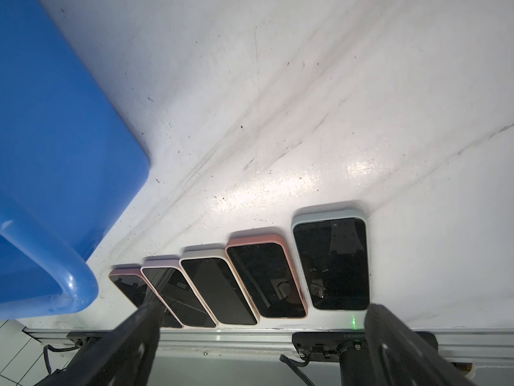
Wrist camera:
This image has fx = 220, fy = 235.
The left/right gap between the gripper fingers and the blue storage box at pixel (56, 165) measures 13 centimetres left.
The TCP, moving up or down in the tool frame to center on the blue storage box, needs to go 4 centimetres up.
From the end effector fingertips to the pink-cased phone at pixel (266, 239) it is 14 centimetres.
